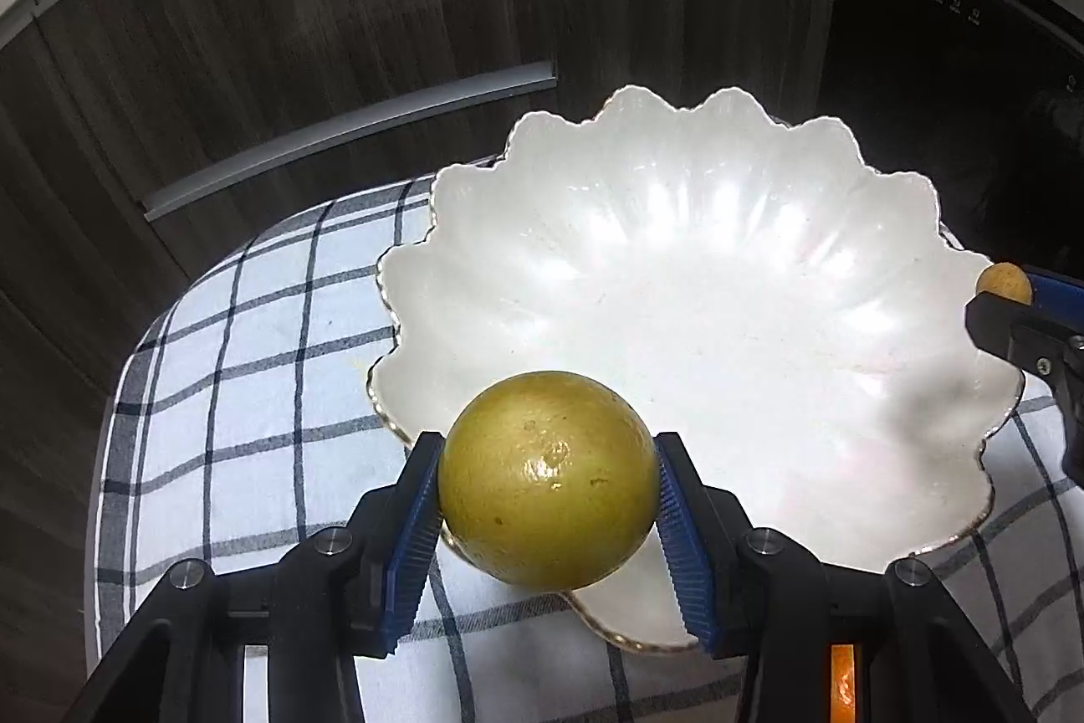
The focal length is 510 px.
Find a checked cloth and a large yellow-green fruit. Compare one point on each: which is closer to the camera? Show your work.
Checked cloth: pixel (245, 379), depth ~ 26.3 cm
Large yellow-green fruit: pixel (549, 479), depth ~ 8.4 cm
Comparison: 8.4 < 26.3
Closer to the camera: large yellow-green fruit
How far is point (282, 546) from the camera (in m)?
0.202
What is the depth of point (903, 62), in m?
0.462
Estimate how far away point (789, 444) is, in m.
0.209
